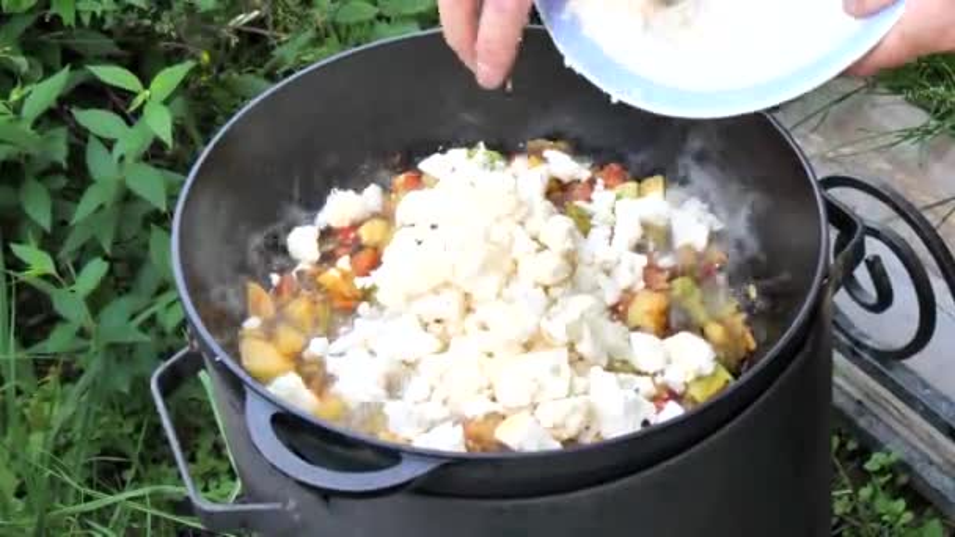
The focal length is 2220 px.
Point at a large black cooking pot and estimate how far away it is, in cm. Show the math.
Position in the image: (428, 118)
Endpoints: (178, 231), (861, 241)
Apparent size = √((861 - 178)² + (241 - 231)²) = 683 px
Physical size ≈ 35.8 cm
Depth = focal length · physical size / apparent size = 2220 · 35.8 / 683 = 116.4 cm
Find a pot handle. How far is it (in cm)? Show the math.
Position in the image: (327, 474)
Endpoints: (248, 432), (413, 482)
Apparent size = √((413 - 248)² + (482 - 432)²) = 172 px
Physical size ≈ 7.5 cm
Depth = focal length · physical size / apparent size = 2220 · 7.5 / 172 = 96.8 cm
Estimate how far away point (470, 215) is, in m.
1.115
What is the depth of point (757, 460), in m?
1.027
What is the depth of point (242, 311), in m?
1.145
